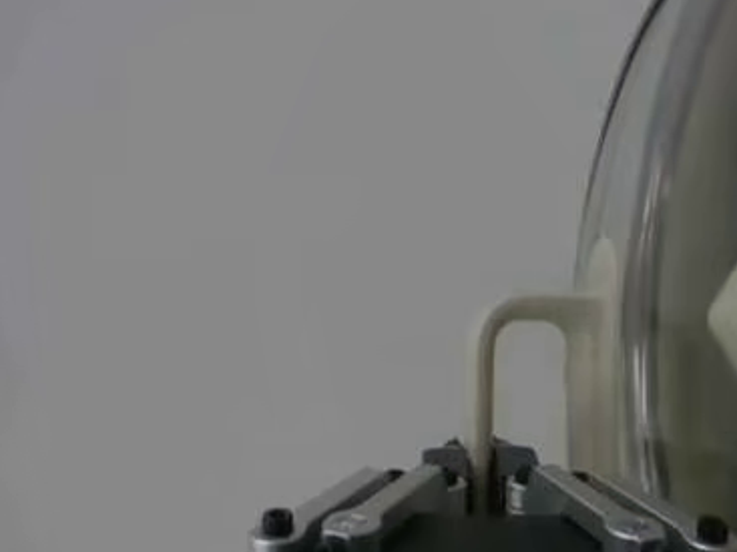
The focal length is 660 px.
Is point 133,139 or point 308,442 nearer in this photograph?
point 308,442

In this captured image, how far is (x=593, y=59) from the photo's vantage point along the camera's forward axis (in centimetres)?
50.6

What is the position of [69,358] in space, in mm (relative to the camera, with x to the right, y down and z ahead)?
(-223, 62, 525)

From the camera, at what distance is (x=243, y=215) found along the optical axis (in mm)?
531

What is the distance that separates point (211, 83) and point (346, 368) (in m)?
0.246

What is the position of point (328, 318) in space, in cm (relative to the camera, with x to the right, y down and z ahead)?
(-2.9, 3.3, 51.6)

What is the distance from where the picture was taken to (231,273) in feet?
1.730

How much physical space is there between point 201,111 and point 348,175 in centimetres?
12.4

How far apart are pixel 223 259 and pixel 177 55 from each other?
165mm

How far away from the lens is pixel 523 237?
509 millimetres

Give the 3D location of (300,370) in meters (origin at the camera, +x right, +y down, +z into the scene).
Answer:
(-0.050, 0.072, 0.511)

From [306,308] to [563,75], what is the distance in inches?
10.67

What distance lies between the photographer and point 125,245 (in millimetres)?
532

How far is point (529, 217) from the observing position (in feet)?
1.667

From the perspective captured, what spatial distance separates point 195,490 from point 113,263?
18.2 centimetres

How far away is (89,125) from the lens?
54.3 centimetres

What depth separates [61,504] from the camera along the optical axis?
1.671 feet

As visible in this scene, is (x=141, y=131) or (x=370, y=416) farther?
(x=141, y=131)

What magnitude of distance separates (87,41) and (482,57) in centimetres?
31.0

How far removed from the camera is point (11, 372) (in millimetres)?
526
